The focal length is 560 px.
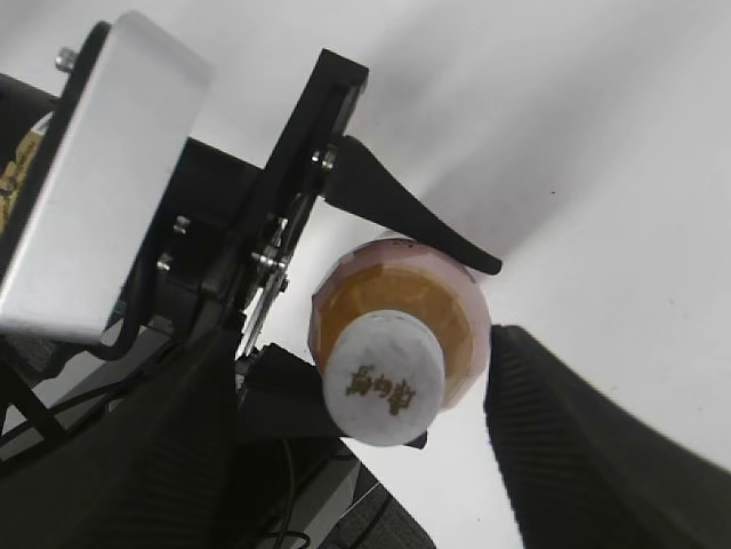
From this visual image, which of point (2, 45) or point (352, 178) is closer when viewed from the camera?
point (352, 178)

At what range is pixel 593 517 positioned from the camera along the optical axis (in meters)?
0.073

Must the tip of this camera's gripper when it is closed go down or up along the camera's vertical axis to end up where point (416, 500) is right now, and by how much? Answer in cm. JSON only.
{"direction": "down", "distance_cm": 13.6}

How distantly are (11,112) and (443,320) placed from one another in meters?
0.155

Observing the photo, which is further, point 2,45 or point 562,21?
point 2,45

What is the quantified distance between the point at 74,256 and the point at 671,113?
325 mm

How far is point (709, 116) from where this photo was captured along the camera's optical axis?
323mm

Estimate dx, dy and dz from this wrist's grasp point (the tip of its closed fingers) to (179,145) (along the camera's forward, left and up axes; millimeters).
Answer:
(1, 40, 49)

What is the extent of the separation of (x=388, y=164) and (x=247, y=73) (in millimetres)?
108

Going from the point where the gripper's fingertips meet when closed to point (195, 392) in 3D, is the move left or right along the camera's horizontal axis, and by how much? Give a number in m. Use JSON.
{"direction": "left", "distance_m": 0.028}

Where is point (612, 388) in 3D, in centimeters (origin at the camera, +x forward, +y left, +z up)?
(34.5, -14.9, -8.2)

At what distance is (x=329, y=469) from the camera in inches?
33.38

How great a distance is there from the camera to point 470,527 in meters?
0.365

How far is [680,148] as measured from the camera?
0.327 meters

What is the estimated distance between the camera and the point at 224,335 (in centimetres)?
11.3

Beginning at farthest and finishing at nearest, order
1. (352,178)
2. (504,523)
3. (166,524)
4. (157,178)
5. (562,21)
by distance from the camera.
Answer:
(504,523) > (562,21) > (352,178) > (157,178) > (166,524)

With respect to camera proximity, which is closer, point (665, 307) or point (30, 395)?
point (665, 307)

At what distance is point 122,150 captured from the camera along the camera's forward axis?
117 mm

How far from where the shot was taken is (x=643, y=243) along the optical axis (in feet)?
1.098

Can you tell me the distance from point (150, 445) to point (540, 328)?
0.998 feet

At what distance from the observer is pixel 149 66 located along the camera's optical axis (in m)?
0.117

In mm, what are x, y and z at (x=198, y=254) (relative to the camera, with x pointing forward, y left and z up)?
(167, 51, 0)

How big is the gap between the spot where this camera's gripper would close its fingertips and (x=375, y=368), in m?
0.014

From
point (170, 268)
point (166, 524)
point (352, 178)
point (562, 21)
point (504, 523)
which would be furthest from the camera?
point (504, 523)

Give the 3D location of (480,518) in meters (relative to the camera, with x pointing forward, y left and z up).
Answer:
(0.364, -0.072, -0.171)

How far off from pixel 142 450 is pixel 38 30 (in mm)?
401

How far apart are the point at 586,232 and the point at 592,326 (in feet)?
0.188
